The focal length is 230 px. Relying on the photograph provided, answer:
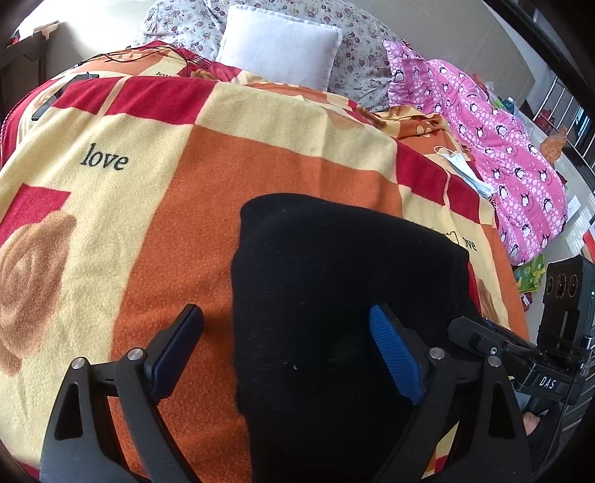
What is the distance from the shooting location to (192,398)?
0.091 metres

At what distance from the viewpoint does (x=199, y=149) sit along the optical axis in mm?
183

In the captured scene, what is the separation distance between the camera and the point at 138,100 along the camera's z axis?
0.554 ft

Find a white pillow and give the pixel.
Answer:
[279, 44]

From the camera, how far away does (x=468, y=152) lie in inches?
26.96

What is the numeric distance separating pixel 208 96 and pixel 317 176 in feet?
0.470

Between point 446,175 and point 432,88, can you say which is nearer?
point 446,175

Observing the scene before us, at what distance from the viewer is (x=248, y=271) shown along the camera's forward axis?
0.103 meters

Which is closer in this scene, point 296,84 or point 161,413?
point 161,413

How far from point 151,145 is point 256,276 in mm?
165

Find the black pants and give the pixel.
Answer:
(334,297)

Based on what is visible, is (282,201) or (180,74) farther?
(180,74)

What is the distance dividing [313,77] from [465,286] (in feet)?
2.287

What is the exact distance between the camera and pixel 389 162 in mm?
253

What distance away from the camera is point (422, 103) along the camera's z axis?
72.5 centimetres

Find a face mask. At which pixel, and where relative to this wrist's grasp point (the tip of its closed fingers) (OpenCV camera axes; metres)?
(464, 167), offset (0.477, -0.236, 0.318)

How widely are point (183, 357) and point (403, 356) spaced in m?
0.090

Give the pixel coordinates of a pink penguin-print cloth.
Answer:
(501,148)

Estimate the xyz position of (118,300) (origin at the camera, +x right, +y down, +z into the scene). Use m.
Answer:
(-0.097, 0.034, 0.104)

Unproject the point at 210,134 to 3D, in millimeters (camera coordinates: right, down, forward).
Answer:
(-71, -102, 190)

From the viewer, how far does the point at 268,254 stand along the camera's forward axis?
10.2 cm
